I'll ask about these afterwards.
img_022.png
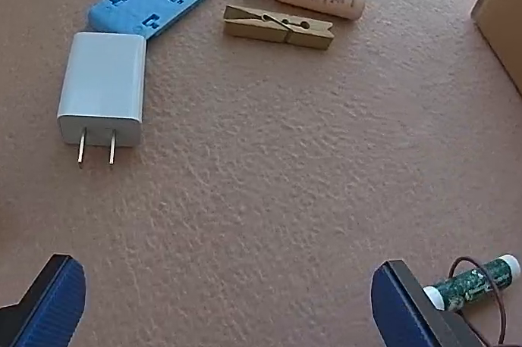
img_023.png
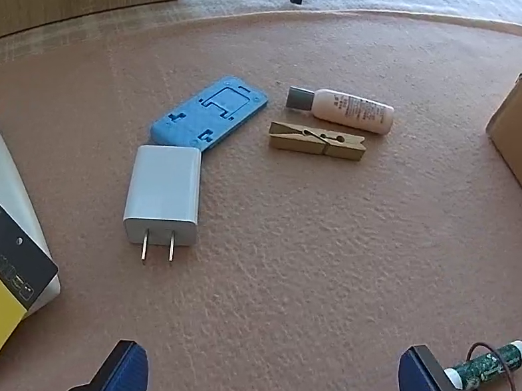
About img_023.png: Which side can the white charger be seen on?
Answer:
left
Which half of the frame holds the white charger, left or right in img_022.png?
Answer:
left
